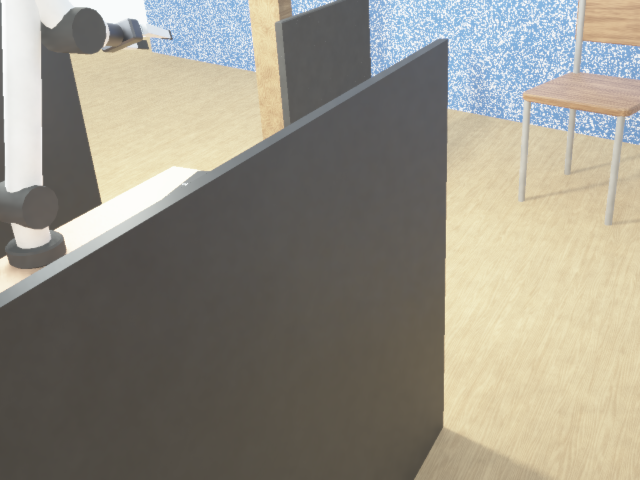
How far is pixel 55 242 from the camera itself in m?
1.42

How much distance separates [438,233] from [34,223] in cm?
81.2

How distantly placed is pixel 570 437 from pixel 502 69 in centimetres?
262.6

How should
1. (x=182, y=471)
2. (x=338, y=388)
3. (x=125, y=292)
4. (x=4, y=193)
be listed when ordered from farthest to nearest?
(x=4, y=193) → (x=338, y=388) → (x=182, y=471) → (x=125, y=292)

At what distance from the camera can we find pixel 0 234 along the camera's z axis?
70.98 inches

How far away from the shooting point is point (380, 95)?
45.73 inches

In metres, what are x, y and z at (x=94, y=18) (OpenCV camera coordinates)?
(-0.424, -0.416, 1.358)

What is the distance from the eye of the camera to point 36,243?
1406 millimetres

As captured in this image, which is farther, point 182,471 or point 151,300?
point 182,471

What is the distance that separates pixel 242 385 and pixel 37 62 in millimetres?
781

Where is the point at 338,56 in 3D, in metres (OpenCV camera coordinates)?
(0.078, -0.775, 3.054)

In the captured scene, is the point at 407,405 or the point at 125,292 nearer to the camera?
the point at 125,292

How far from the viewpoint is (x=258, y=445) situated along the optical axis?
0.99 m

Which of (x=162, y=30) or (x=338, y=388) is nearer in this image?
(x=338, y=388)

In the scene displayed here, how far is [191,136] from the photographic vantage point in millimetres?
4140

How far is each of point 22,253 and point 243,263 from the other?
696mm

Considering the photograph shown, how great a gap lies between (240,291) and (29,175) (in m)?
0.68

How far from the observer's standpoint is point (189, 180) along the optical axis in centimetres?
162.2

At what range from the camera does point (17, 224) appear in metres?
1.39

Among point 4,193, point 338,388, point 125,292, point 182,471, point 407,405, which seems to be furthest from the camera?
point 407,405

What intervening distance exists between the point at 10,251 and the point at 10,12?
1.458 feet

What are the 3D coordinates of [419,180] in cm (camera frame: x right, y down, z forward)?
(19.1, -11.4, 138.5)

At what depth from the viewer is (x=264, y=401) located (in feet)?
3.23
